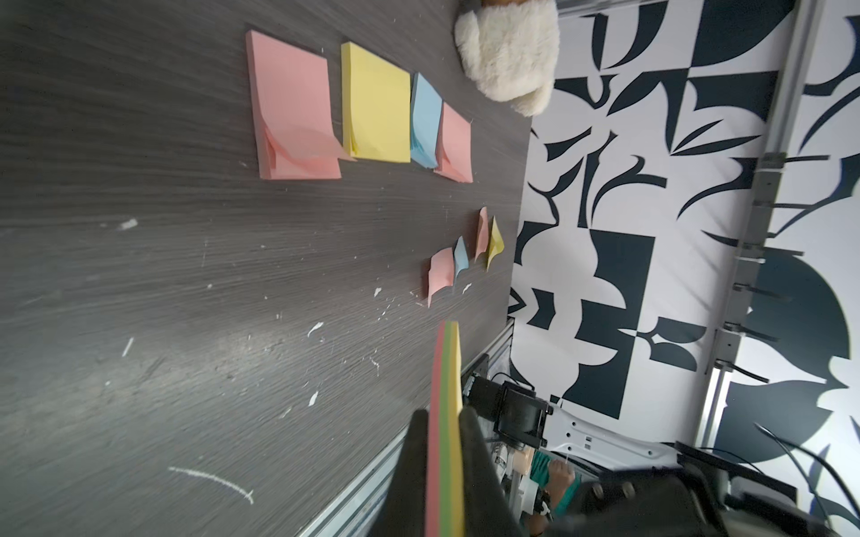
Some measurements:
Q: With only the camera's flash lighting them and equally reflective surfaces, which should I tell someone will look brighter, the white plush toy or the pink page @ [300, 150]?
A: the pink page
Q: A crop window is centered on the pink page. To re-center it on the white plush toy, which way should it slide, left or right?
A: right
Q: If you crop this photo from the top edge downward, is the white plush toy the last of the two to be cut away, compared with the pink page?
A: no
Q: The pink page should sit in the middle of the final image. Trimming is not allowed, only adding canvas: which side, left or right?
A: left
Q: Rotating the picture 90 degrees counterclockwise, which would sit farther left, the white plush toy or the pink page?
A: the white plush toy
